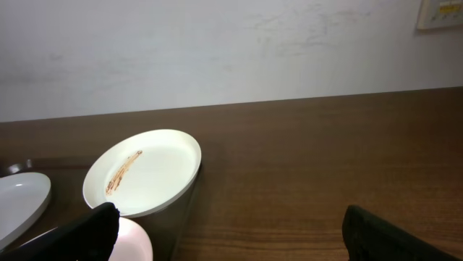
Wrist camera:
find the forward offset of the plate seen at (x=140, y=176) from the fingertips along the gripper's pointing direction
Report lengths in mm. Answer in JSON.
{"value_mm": 252}
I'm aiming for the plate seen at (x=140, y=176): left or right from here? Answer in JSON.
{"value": "left"}
